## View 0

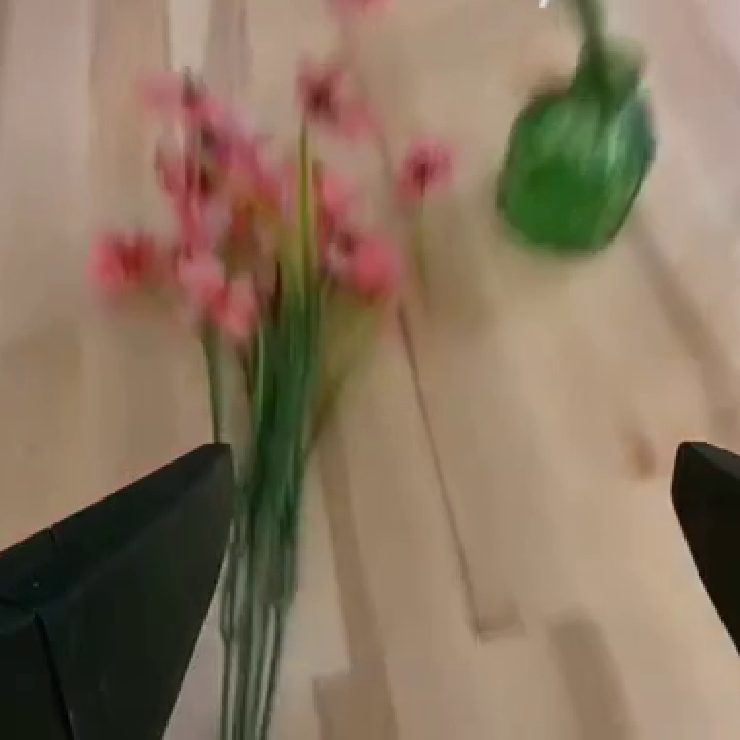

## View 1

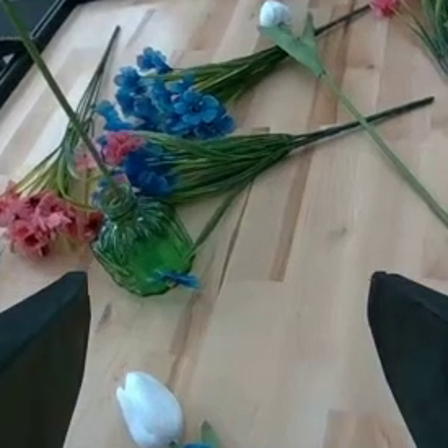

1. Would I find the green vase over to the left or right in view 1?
left
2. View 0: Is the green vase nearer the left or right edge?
right
